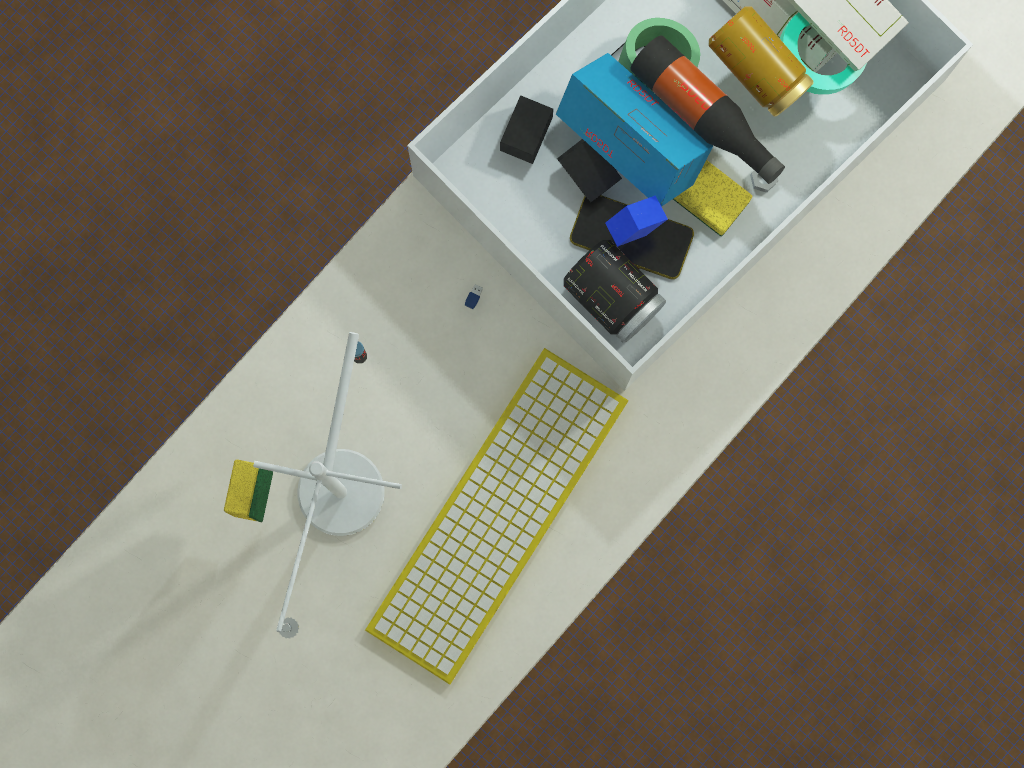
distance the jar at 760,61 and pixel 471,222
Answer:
Around 1.4 feet
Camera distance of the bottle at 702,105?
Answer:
Around 8.5 feet
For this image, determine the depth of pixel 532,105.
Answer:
Around 8.9 feet
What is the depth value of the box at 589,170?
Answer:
Around 8.9 feet
